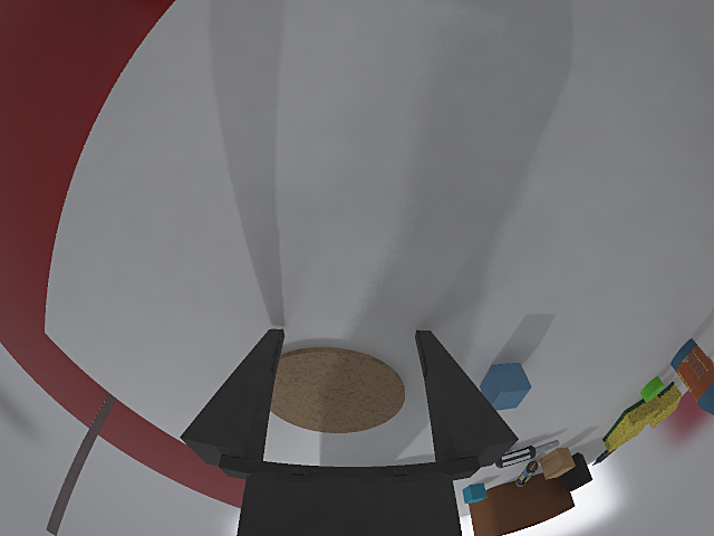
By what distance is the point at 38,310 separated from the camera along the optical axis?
111.5 centimetres

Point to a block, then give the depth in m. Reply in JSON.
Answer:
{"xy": [557, 462], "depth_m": 0.268}

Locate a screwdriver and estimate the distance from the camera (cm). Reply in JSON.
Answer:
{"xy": [523, 455], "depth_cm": 24.7}

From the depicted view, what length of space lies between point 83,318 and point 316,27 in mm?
255

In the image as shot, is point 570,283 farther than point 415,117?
Yes

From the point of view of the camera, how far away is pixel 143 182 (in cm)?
10.8

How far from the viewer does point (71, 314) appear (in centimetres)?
15.5

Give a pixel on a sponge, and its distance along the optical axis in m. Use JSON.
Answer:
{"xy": [632, 421], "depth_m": 0.235}

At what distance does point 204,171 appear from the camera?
108 millimetres

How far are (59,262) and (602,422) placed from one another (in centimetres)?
61.9

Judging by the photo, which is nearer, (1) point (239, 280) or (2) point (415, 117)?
(2) point (415, 117)

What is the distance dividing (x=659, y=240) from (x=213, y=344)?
1.011 ft

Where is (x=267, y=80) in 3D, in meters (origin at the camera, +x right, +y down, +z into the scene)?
(-0.034, -0.071, 0.090)

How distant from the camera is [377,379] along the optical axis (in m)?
0.168

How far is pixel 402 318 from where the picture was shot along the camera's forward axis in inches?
5.83

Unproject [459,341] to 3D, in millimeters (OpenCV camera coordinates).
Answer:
(59, 42, 158)

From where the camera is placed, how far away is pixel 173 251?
0.418ft

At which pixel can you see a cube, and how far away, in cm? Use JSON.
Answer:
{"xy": [505, 385], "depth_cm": 15.3}

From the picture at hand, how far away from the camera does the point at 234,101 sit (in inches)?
3.68

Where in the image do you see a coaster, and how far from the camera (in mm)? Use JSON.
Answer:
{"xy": [335, 390], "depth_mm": 174}

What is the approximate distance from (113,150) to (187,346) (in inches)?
5.02

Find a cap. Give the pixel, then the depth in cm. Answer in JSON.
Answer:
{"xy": [652, 389], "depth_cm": 21.4}

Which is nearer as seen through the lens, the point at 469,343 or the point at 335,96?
the point at 335,96
